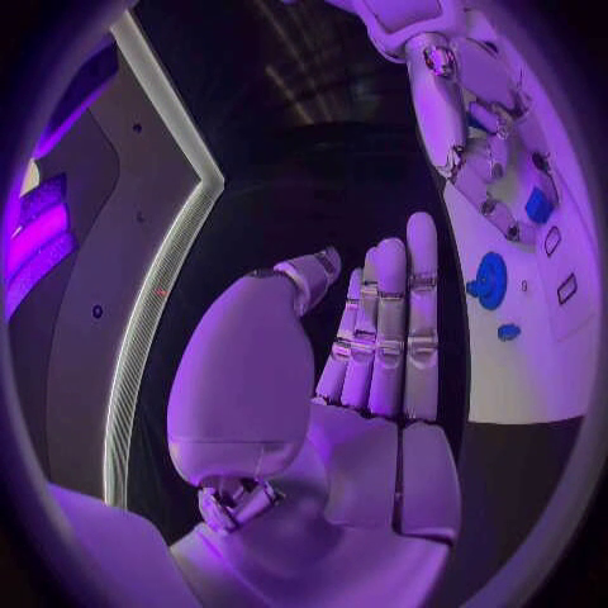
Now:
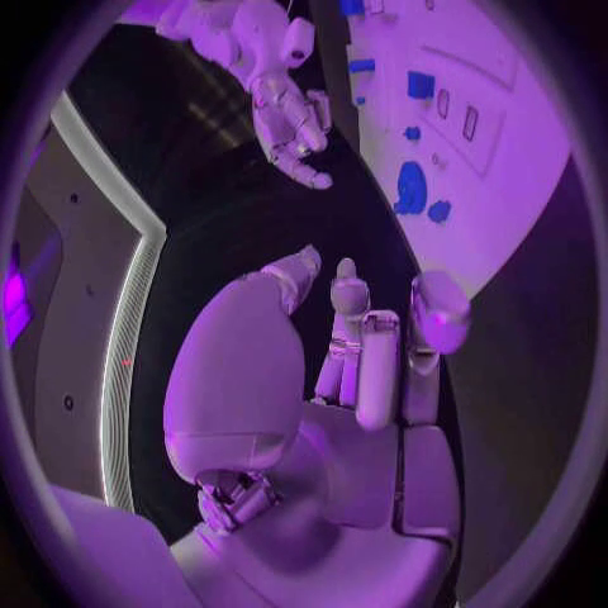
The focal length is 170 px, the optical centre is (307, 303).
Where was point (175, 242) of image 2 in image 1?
[231, 197]
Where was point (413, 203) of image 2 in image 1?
[488, 298]
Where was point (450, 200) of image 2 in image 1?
[521, 327]
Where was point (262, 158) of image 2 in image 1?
[337, 145]
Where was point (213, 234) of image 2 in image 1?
[270, 205]
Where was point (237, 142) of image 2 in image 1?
[311, 120]
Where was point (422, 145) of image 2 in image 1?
[516, 254]
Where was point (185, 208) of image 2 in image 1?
[247, 167]
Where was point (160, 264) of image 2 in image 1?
[212, 213]
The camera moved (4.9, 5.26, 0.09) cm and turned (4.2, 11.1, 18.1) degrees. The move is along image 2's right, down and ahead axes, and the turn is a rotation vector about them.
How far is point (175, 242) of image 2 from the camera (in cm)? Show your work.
In image 1: (231, 197)
Lens distortion: too large to triangulate
Estimated depth ≈ 122.9 cm
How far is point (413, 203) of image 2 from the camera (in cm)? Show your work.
In image 1: (488, 298)
Lens distortion: too large to triangulate
Estimated depth ≈ 19.6 cm
